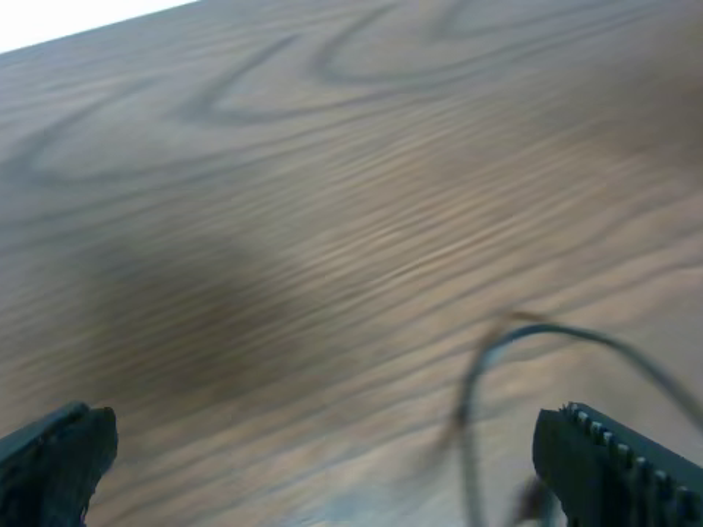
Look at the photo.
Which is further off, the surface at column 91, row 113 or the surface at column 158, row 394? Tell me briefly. I'd go with the surface at column 91, row 113.
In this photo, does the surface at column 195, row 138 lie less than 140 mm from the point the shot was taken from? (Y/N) N
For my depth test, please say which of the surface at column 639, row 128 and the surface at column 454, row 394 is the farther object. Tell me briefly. Looks like the surface at column 639, row 128.
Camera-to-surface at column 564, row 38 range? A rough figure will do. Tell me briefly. I'd say 388 mm.
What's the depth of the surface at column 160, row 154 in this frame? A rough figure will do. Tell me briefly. The depth is 285 mm.
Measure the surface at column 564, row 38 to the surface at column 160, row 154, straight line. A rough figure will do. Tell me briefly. Best guess: 326 mm.
